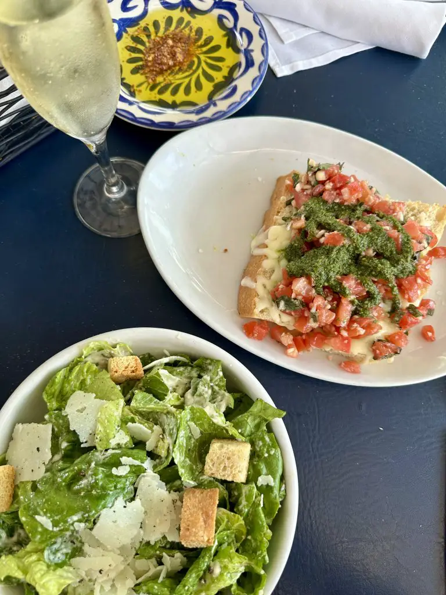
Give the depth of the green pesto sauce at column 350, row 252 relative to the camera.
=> About 43.2 centimetres
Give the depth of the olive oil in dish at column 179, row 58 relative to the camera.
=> About 51.2 centimetres
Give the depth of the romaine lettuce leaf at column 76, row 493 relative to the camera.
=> About 32.7 centimetres
